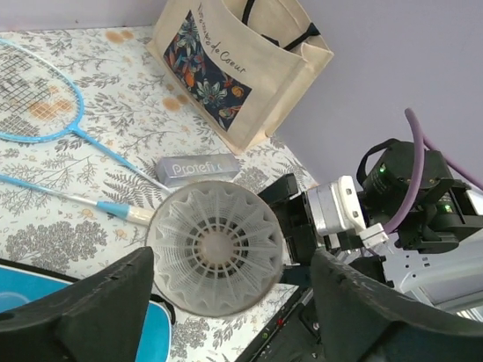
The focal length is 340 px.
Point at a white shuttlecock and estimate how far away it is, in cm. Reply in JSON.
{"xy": [214, 235], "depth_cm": 18.2}
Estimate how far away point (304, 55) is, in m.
0.64
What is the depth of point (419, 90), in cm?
70.9
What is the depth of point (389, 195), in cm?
32.9
